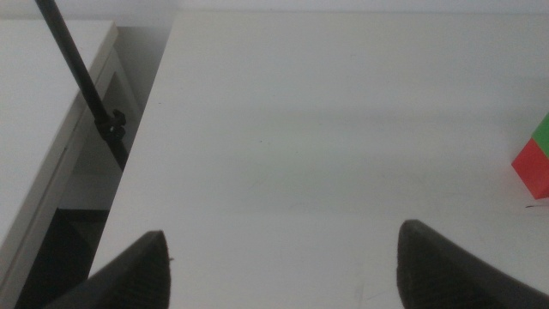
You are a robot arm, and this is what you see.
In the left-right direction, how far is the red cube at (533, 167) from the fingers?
27.1 cm right
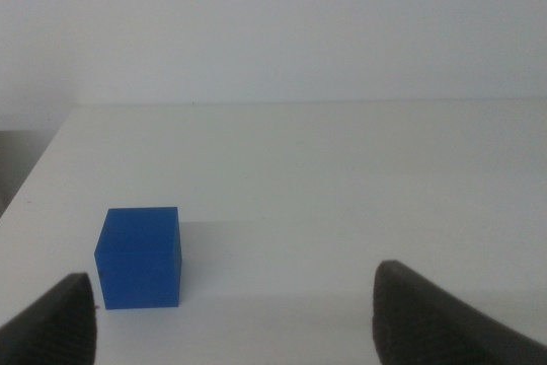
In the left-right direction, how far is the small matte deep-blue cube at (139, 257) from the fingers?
5.9 cm left
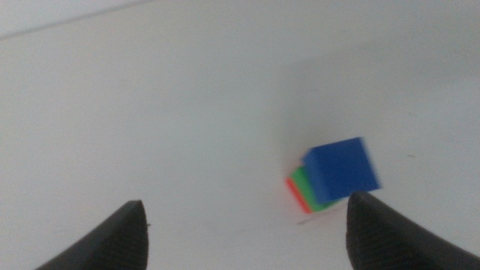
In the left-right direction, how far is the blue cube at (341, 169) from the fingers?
9.2 cm right
